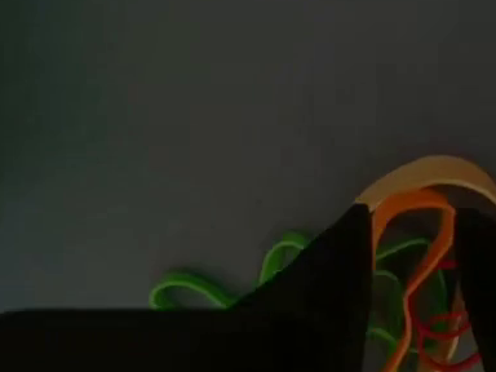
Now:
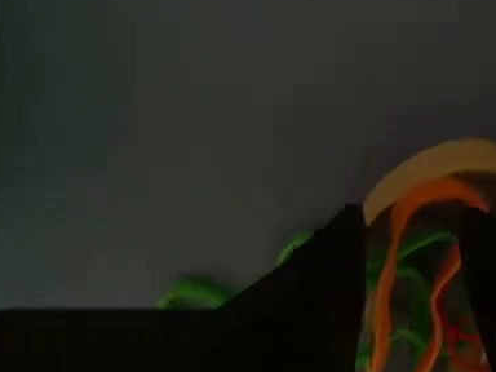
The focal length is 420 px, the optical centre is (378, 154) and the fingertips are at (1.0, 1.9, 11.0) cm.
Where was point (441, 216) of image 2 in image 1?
[414, 224]
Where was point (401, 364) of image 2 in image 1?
[373, 361]
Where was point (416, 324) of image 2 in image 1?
[390, 323]
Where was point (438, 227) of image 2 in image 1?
[413, 234]
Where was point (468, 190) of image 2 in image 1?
[442, 201]
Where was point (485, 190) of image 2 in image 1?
[453, 204]
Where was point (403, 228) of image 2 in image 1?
[381, 234]
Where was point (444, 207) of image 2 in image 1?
[419, 215]
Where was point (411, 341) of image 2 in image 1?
[384, 339]
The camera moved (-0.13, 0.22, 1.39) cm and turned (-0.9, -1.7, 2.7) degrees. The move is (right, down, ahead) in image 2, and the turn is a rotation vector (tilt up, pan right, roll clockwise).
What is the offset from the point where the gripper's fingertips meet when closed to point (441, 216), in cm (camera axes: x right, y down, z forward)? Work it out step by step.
In image 1: (414, 224)
Lens distortion: small
Without the rotation = (414, 224) rotated by (0.9, 1.7, -2.7) degrees = (430, 215)
Disparity in x = 430 − 441 = -11 px
Pixels from centre = 430 − 378 = 52 px
Depth = (focal length × move right − pixels from centre × move ahead) ÷ disparity = (420 × (-0.13) − 52 × 1.39) ÷ (-11) = (-54.6 − 72.28) ÷ (-11) = -126.88 ÷ (-11) = 11.5 cm
Right of the camera = (x − centre x) × depth ÷ focal length = (441 − 378) × 11.5 ÷ 420 = 1.7 cm
Down from the camera = (y − centre y) × depth ÷ focal length = (216 − 154) × 11.5 ÷ 420 = 1.7 cm
Offset = (right, down, depth) − fingertips = (1.7, 1.7, 11.5) − (1.0, 1.9, 11.0) = (0.7, -0.2, 0.5) cm
Between the fingers? maybe
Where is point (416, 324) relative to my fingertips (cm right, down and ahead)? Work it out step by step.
In image 1: (390, 323)
Lens distortion: small
Without the rotation = (390, 323) rotated by (0.9, 1.7, -2.7) degrees = (410, 315)
Disparity in y = 315 − 324 = -9 px, too small to triangulate
Depth by eye ≈ 12.5 cm
Right of the camera = (x − centre x) × depth ÷ focal length = (416 − 378) × 12.5 ÷ 420 = 1.1 cm
Down from the camera = (y − centre y) × depth ÷ focal length = (324 − 154) × 12.5 ÷ 420 = 5.1 cm
Offset = (right, down, depth) − fingertips = (1.1, 5.1, 12.5) − (1.0, 1.9, 11.0) = (0.1, 3.2, 1.5) cm
Between the fingers? no
